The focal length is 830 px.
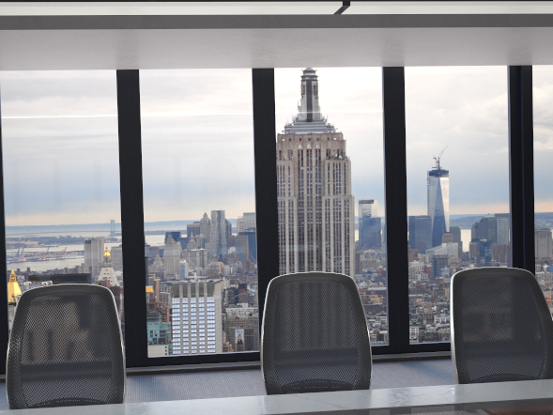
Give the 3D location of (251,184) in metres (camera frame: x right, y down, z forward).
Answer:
(-0.22, -0.20, 7.16)

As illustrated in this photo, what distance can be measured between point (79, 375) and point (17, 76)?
409cm

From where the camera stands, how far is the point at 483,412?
9.73ft

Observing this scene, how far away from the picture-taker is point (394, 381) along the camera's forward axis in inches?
259

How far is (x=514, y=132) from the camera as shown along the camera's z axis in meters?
7.51

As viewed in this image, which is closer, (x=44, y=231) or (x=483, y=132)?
(x=44, y=231)

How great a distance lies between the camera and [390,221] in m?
7.35

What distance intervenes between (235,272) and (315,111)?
156cm

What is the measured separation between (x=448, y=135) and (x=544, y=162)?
90cm

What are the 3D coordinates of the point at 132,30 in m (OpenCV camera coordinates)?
(-0.88, -1.09, 5.09)

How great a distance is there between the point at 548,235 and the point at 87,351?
206 inches

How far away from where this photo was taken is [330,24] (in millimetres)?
5246

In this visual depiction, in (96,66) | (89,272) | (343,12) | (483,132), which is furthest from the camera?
(483,132)

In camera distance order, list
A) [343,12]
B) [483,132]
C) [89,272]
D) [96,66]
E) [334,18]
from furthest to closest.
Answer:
[483,132], [89,272], [96,66], [334,18], [343,12]

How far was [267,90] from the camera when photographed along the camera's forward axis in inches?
281

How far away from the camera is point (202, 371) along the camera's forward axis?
7.03m

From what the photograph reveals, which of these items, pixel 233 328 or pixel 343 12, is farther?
pixel 233 328

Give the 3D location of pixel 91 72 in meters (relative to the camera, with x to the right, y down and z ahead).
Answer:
(-1.55, -1.13, 6.92)

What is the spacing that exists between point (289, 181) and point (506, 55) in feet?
6.67

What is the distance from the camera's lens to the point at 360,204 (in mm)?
7318

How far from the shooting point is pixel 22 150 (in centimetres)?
684

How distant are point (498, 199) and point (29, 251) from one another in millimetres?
4111

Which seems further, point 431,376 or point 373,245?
point 373,245
